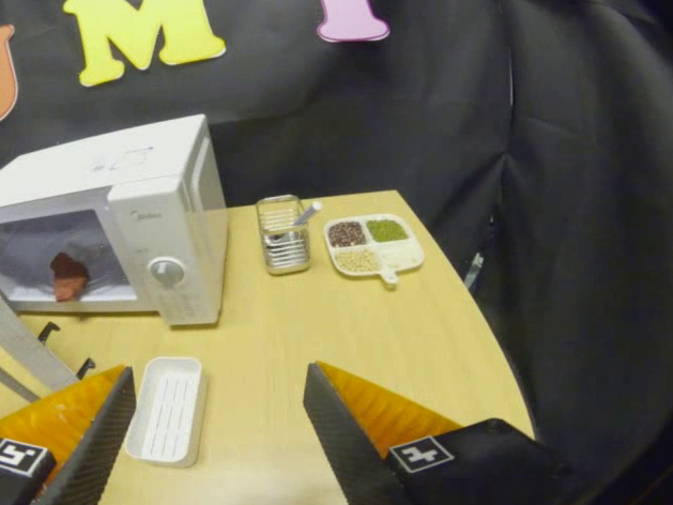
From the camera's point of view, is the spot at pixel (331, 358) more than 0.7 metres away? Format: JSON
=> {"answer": false}
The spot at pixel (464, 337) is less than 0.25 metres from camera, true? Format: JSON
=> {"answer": false}
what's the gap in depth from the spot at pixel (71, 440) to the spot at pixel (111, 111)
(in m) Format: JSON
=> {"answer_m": 0.573}
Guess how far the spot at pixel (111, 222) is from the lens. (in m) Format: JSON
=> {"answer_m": 0.342}
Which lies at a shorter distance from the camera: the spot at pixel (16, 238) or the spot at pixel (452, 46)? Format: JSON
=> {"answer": "spot at pixel (16, 238)"}
